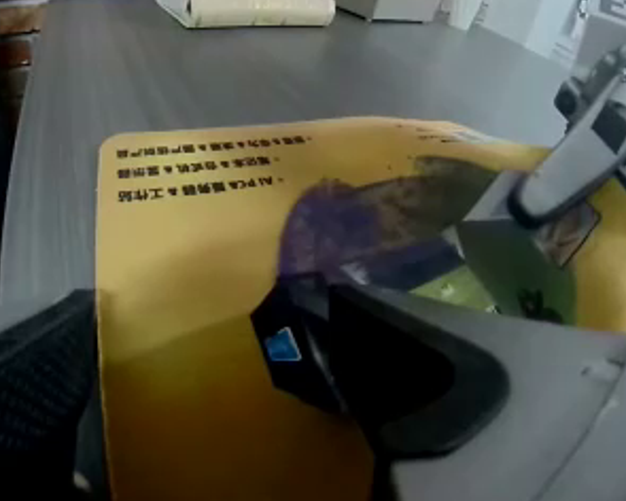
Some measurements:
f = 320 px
measured depth of the spot at pixel (361, 170) (cm): 19.5
lens-to-spot at pixel (283, 5) distance (cm): 33.0
Euclidean the spot at pixel (283, 5)–the spot at pixel (361, 170) (cm): 29.6
